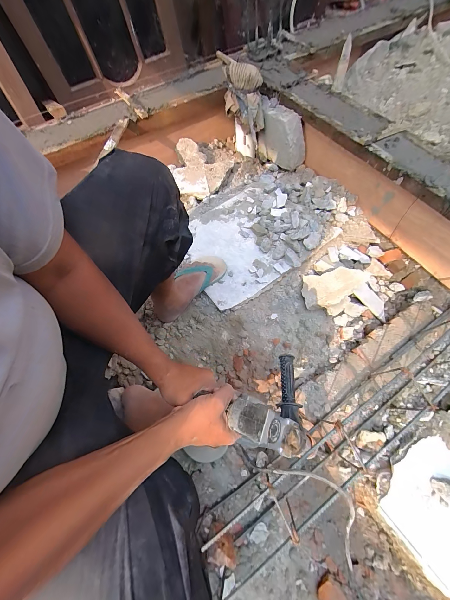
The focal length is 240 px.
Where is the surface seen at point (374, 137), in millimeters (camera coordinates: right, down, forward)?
(509, -554, 814)

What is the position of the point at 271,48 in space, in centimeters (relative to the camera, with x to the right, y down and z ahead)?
(21.2, -115.3, 109.7)

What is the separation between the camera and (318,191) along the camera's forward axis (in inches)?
38.37

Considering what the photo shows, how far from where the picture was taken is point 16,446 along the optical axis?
0.26 m

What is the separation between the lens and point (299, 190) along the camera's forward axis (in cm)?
100.8

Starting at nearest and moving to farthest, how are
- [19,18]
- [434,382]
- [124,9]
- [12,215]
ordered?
1. [12,215]
2. [434,382]
3. [19,18]
4. [124,9]

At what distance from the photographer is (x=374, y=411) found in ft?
2.20

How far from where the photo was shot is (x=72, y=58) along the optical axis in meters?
1.02

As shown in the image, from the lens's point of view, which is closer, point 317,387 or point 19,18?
point 317,387

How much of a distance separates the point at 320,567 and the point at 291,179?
1.32 meters

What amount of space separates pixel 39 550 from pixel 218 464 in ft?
1.59

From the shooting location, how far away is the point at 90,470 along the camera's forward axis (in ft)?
0.95

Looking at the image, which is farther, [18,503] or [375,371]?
[375,371]

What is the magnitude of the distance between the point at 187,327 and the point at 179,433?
0.45m

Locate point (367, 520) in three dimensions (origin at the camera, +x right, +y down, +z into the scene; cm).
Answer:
(36.2, 56.0, 60.6)

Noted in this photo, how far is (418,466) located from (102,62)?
6.162 ft

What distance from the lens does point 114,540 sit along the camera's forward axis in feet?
0.92

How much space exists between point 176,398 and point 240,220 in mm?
714

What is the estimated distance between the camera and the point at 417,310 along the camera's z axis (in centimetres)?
80.9

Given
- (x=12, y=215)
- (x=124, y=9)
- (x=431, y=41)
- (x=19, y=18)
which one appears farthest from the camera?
(x=431, y=41)

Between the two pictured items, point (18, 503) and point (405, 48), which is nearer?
point (18, 503)

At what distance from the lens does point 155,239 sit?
1.312 feet

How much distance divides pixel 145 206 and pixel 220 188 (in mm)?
756
